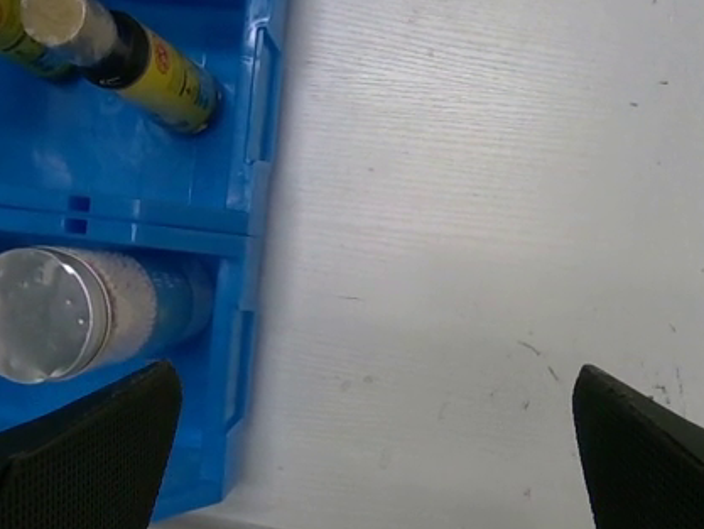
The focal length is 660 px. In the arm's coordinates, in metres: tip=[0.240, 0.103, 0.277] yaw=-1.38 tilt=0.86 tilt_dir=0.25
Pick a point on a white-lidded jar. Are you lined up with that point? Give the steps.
White-lidded jar: pixel (54, 311)
Going straight down, the gripper lands at: (423, 318)
Gap right in the image: about -0.145 m
Gap up in the image: about 0.010 m
Image right, in the arm's axes = (cos(yaw), sin(yaw)) = (cos(-1.38), sin(-1.38)) = (0.190, -0.982)
Image up, in the arm's axes = (-sin(yaw), cos(yaw)) = (0.982, 0.190)
Move = gap right * image right + gap up * image up = -0.145 * (0.190, -0.982) + 0.010 * (0.982, 0.190) = (-0.018, 0.144) m
New position = tip + move = (0.240, 0.103) + (-0.018, 0.144) = (0.222, 0.247) m
Distance to move = sqrt((-0.018)^2 + 0.144^2) = 0.145 m
Lined up (within 0.02 m)? 0.145 >= 0.02, so no
